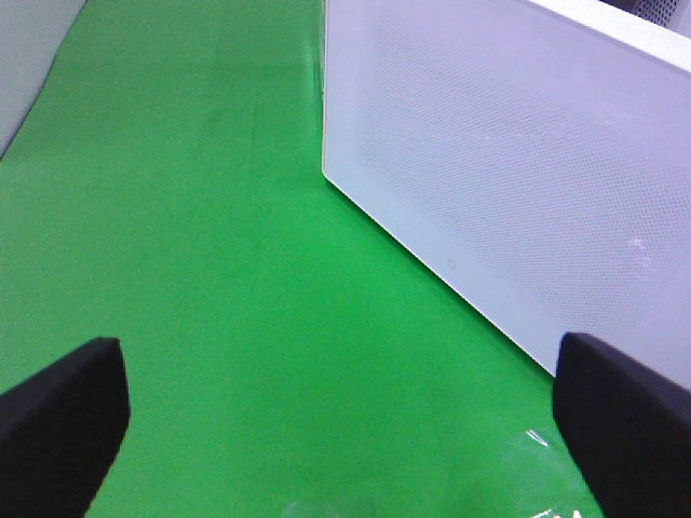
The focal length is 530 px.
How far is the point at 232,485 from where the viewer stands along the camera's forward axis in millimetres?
359

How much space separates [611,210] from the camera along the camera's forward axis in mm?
298

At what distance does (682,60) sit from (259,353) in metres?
0.332

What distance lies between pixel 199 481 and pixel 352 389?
0.123m

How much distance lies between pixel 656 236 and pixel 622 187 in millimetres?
31

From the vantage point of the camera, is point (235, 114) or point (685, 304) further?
point (235, 114)

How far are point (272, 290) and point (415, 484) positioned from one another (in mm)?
191

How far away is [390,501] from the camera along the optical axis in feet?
1.165

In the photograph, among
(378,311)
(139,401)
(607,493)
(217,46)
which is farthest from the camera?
(217,46)

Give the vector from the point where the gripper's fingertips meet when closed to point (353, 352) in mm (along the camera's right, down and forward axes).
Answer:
(8, 62, 306)

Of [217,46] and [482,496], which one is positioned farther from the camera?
[217,46]

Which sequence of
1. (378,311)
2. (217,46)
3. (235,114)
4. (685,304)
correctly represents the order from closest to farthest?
1. (685,304)
2. (378,311)
3. (235,114)
4. (217,46)

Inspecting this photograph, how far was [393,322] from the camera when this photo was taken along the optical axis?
44.8 centimetres

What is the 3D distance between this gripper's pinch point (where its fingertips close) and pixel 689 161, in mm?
217

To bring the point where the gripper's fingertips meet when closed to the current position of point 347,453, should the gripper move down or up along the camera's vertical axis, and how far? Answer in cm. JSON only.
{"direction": "down", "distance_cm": 12.1}

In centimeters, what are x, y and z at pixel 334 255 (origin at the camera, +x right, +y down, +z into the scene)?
(-0.9, 1.8, 49.2)

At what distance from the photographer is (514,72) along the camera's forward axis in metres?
0.304

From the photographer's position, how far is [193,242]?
49.6cm

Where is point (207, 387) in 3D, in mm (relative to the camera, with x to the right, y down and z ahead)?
(-102, 115, 403)

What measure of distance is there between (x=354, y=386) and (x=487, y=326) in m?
0.126

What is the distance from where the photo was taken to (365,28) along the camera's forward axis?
0.386 metres

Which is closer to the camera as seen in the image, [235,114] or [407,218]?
[407,218]

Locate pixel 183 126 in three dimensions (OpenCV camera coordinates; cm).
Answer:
(-18.3, -12.4, 61.0)

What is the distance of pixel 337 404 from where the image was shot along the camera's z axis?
1.306 ft

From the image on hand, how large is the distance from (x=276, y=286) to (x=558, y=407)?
36.2cm

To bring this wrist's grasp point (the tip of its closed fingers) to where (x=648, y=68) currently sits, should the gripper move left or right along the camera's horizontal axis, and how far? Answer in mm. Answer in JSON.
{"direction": "right", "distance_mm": 139}

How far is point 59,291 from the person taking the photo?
0.454m
